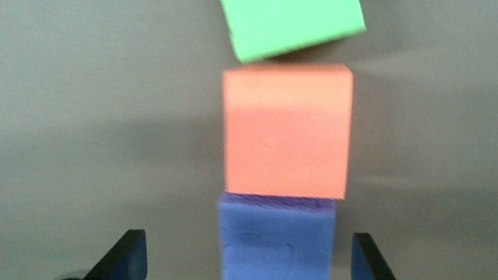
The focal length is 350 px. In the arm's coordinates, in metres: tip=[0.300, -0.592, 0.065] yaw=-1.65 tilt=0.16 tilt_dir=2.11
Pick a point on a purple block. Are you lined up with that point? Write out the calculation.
Purple block: pixel (276, 256)
Going straight down, the gripper lands at: (254, 235)
Error right in the picture ≈ 0.011 m
Error up in the picture ≈ -0.011 m
Picture right, in the arm's axes = (cos(yaw), sin(yaw)) = (cos(-1.65), sin(-1.65)) = (-0.079, -0.997)
Picture up, in the arm's axes = (-sin(yaw), cos(yaw)) = (0.997, -0.079)
Move = error right × picture right + error up × picture up = 0.011 × (-0.079, -0.997) + (-0.011) × (0.997, -0.079) = (-0.012, -0.010) m
Goal = tip + move = (0.300, -0.592) + (-0.012, -0.010) = (0.288, -0.602) m
Distance to move = √((-0.012)² + (-0.010)²) = 0.016 m
Lined up (within 0.02 m)? 0.016 < 0.02, so yes
